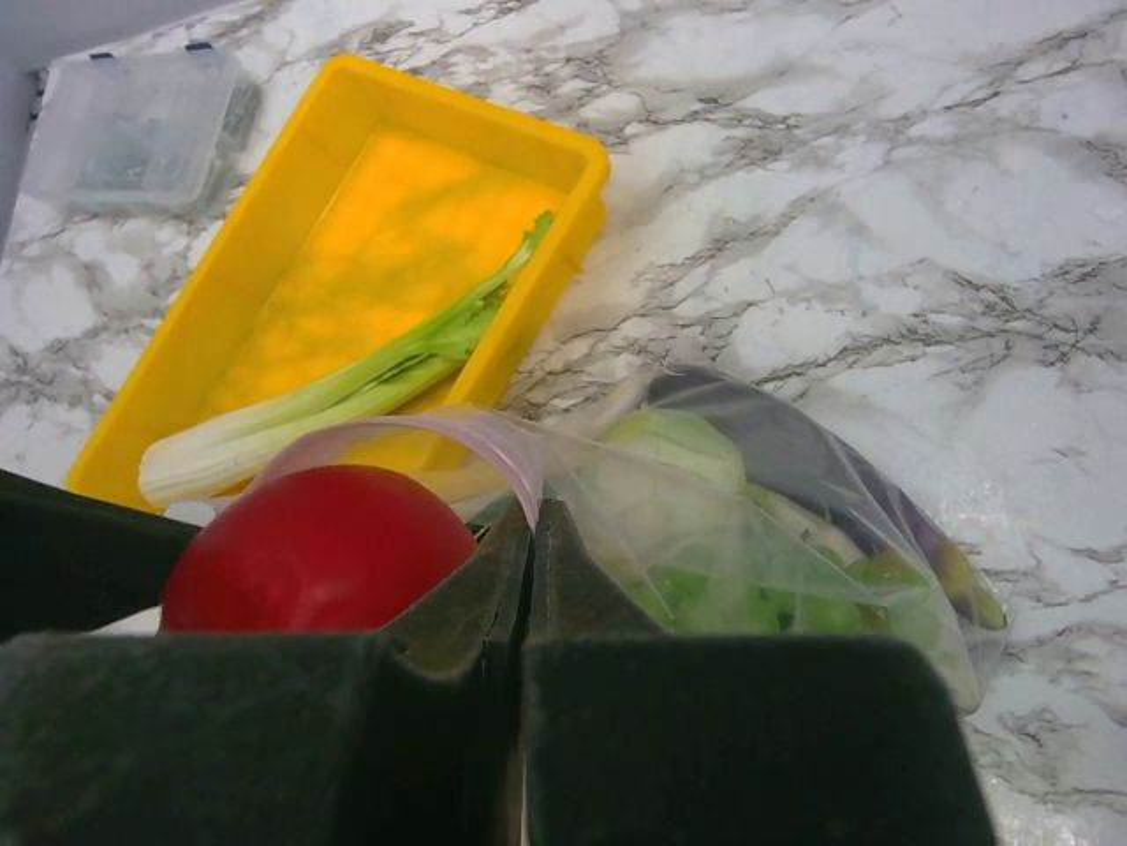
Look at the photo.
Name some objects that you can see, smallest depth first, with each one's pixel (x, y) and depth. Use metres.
- green vegetable: [680, 439], 0.313 m
- green vegetable: [222, 452], 0.466 m
- yellow plastic tray: [384, 196], 0.525 m
- clear plastic box: [148, 133], 0.603 m

